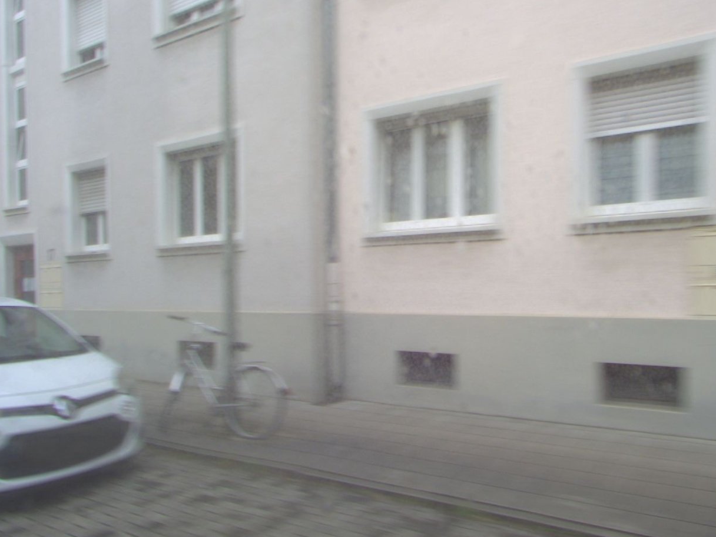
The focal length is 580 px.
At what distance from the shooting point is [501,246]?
20.6ft

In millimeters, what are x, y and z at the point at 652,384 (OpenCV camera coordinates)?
(2888, 1089, 5373)

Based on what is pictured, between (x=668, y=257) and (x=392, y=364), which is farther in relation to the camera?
(x=392, y=364)

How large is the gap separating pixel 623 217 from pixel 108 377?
5.01 metres

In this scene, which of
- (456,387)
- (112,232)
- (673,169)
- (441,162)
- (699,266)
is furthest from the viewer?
(112,232)

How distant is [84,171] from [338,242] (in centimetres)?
574

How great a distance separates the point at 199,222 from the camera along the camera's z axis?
9096 mm

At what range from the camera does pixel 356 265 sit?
747cm

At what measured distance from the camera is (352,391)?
7359 millimetres

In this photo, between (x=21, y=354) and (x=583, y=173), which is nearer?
(x=21, y=354)

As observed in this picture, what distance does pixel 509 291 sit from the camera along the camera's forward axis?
619cm

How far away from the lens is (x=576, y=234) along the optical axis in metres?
5.74

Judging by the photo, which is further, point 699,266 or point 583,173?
point 583,173

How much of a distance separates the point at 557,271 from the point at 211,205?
5642 millimetres

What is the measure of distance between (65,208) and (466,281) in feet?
26.0

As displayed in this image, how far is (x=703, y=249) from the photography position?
5.05 meters

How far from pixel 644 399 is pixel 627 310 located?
34.2 inches

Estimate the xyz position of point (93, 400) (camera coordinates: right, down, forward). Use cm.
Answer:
(-206, 100, 472)

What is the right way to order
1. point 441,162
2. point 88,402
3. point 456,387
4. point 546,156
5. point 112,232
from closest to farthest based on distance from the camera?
point 88,402
point 546,156
point 456,387
point 441,162
point 112,232

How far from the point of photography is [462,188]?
268 inches

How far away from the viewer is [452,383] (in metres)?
6.71

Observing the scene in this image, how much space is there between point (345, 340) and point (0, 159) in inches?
369

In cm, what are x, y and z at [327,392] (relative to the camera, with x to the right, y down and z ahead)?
(-37, 153, 742)
